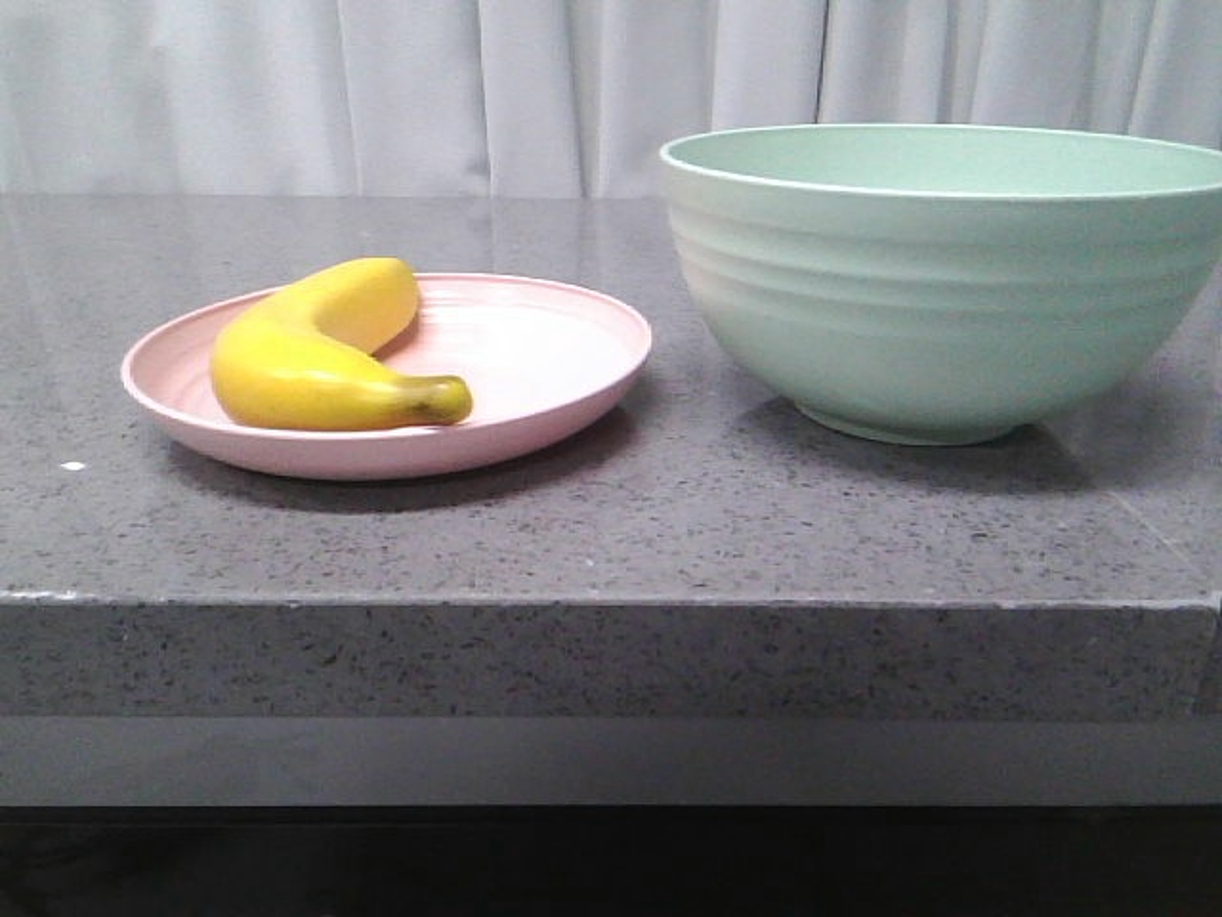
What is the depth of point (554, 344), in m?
0.432
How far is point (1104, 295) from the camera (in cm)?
26.9
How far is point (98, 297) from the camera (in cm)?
86.6
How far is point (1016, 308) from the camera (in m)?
0.267
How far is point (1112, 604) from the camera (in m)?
0.251
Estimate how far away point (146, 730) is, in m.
0.291
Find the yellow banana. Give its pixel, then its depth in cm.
(304, 358), 28.5 cm
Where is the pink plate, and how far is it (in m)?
(541, 354), 0.429 m
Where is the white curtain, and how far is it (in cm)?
(100, 98), 80.5 cm
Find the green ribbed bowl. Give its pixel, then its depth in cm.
(894, 285), 27.0 cm
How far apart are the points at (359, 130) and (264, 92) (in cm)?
9.2
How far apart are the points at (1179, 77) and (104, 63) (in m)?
0.908
